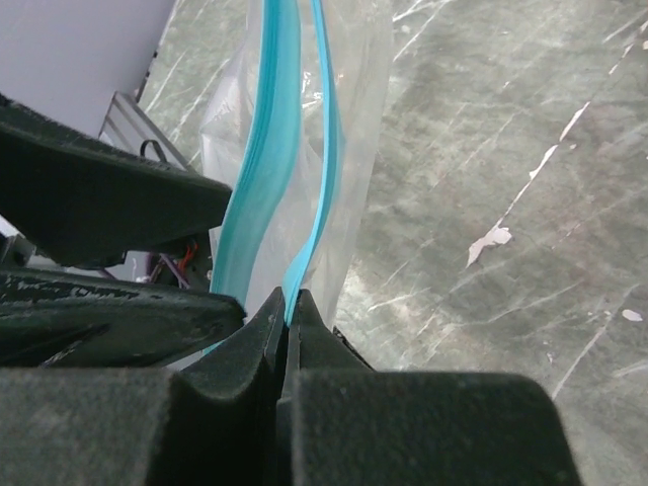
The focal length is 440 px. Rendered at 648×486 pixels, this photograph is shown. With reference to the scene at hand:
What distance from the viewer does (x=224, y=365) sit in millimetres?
81

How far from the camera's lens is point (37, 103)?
0.58 m

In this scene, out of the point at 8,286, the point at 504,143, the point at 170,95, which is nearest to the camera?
the point at 8,286

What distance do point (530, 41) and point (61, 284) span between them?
0.950 ft

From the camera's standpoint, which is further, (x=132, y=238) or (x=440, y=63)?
(x=440, y=63)

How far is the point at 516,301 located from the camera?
266 millimetres

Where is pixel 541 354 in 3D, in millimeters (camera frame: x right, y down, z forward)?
(124, 64, 255)

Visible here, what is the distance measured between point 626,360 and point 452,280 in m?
0.10

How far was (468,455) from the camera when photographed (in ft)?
0.10

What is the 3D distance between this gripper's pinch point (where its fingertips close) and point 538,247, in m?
0.18

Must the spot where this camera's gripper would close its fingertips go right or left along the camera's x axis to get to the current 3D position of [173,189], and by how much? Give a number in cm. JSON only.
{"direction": "left", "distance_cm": 4.1}

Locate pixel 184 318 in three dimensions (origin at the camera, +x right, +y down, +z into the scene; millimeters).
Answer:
(-37, 20, 115)

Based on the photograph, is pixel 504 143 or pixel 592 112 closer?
pixel 592 112

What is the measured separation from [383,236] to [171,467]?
0.30 metres

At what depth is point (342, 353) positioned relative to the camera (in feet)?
0.29

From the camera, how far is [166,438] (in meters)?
0.03

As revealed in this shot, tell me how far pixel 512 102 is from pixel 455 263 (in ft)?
0.35

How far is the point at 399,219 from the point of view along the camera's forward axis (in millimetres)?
321

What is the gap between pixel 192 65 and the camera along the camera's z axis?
0.52 m

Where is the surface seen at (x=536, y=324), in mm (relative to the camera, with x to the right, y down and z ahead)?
(122, 47, 258)

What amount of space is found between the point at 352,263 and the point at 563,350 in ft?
0.50

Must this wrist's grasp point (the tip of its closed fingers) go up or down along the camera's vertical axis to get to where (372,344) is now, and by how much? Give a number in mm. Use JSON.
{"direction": "down", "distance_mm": 57}

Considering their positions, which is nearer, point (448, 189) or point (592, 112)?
point (592, 112)

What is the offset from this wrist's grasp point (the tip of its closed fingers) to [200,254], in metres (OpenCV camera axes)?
(-0.117, -0.006, 0.305)

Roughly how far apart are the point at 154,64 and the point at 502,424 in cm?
65.2

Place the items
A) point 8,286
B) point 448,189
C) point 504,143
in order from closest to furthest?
1. point 8,286
2. point 504,143
3. point 448,189

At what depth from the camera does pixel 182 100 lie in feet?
1.73
